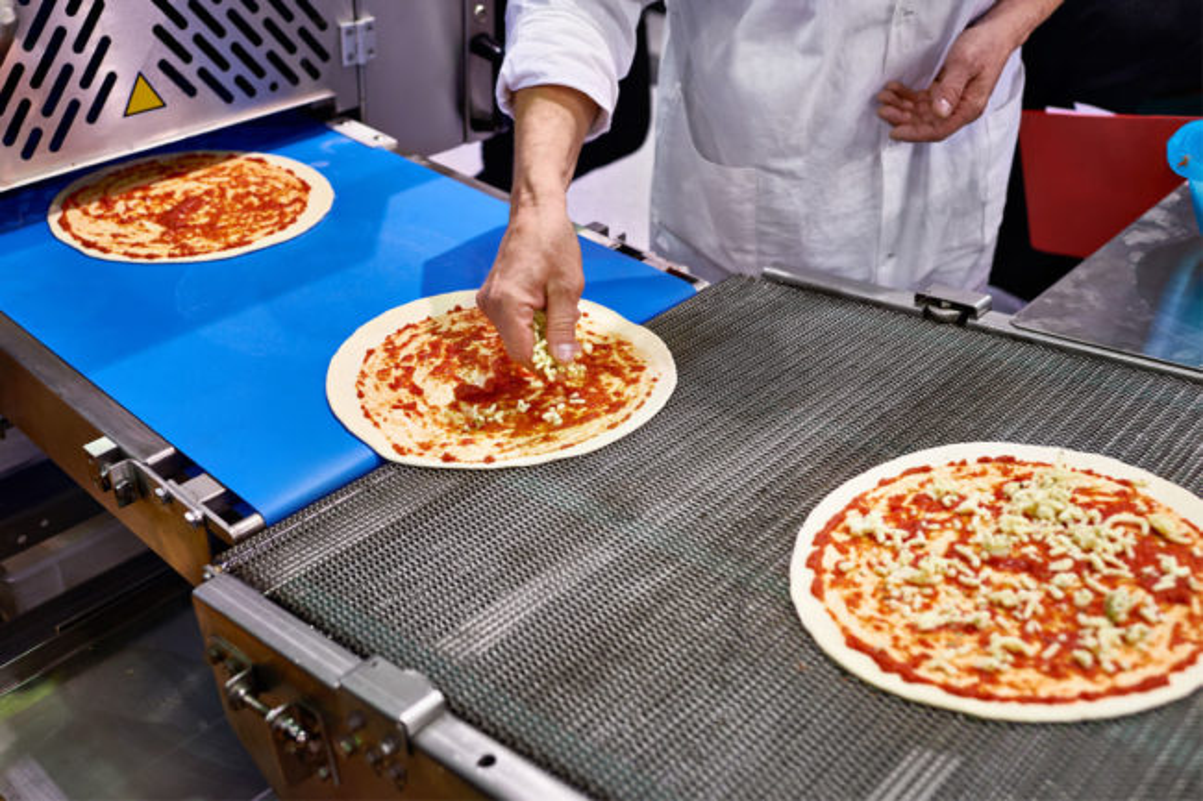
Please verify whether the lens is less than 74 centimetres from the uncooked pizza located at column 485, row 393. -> Nope.
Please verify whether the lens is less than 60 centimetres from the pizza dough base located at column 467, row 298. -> Nope.
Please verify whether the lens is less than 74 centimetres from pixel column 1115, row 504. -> Nope.
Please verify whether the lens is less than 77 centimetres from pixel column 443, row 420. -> Nope.
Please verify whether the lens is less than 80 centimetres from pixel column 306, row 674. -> Nope.
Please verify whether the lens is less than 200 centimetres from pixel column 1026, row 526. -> Yep.
